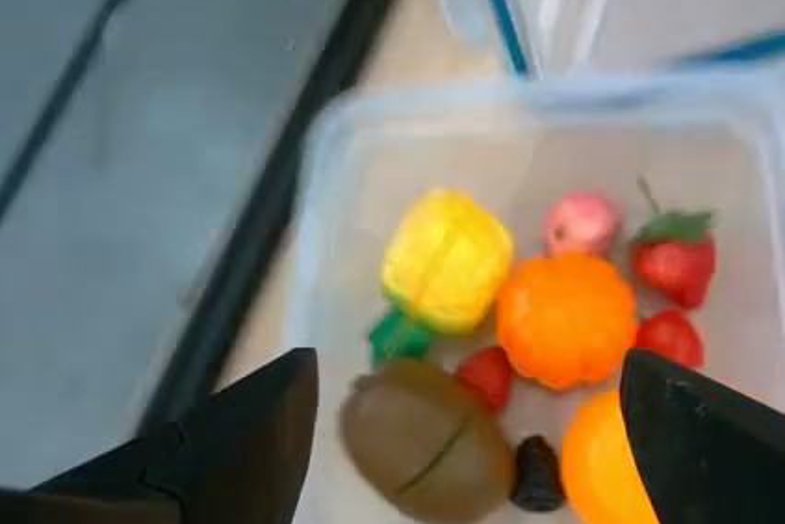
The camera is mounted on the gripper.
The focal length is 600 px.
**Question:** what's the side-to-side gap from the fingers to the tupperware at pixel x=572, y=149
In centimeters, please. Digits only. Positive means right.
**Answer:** +6.0

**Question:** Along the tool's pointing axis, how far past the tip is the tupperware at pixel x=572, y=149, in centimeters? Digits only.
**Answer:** 18.3

